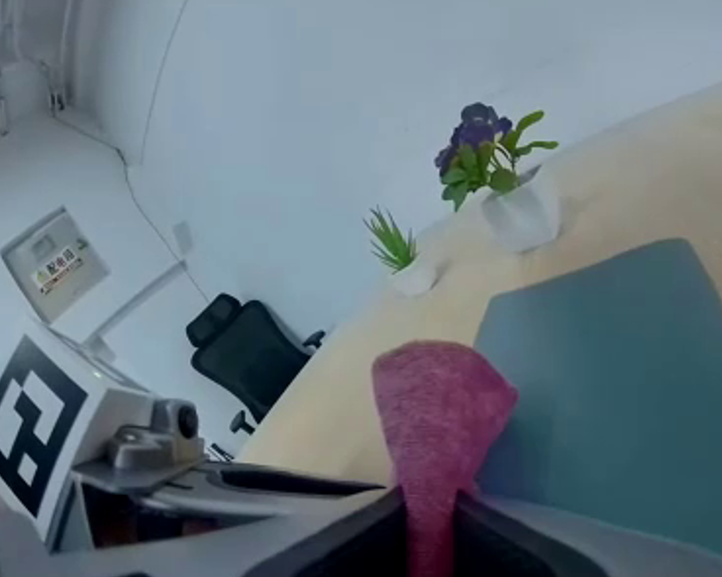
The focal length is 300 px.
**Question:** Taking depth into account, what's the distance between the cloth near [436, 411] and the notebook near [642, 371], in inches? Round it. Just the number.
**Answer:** 4

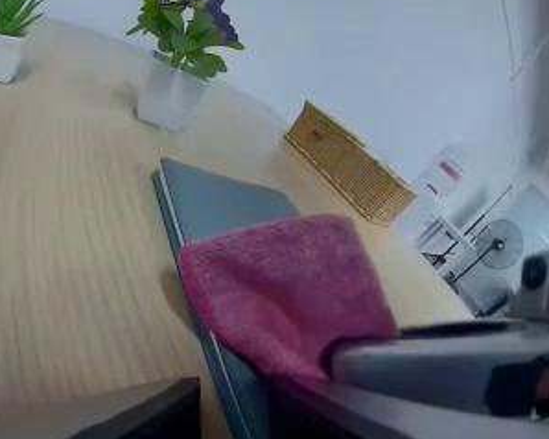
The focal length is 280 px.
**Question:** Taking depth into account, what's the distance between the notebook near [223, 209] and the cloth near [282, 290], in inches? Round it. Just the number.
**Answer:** 4

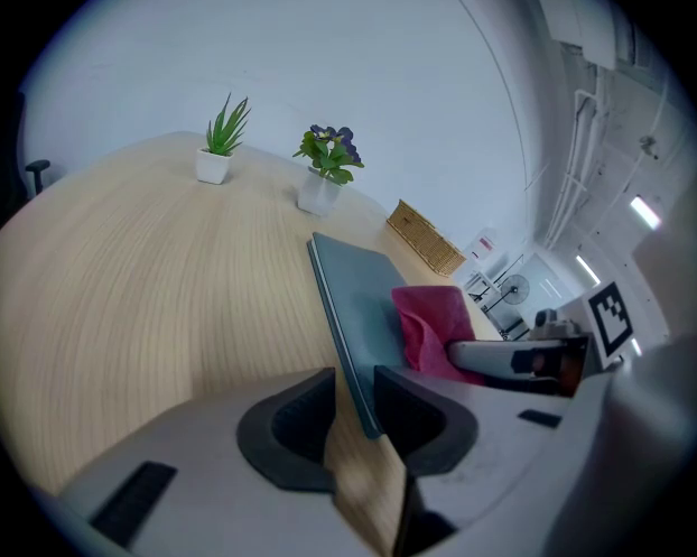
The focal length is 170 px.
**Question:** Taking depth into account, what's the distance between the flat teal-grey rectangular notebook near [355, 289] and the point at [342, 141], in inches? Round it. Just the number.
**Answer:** 9

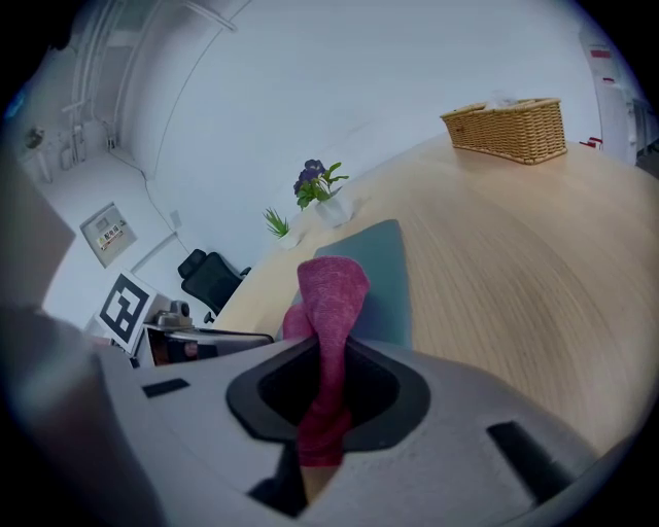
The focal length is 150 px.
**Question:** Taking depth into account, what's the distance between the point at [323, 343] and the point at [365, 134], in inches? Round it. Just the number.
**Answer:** 37

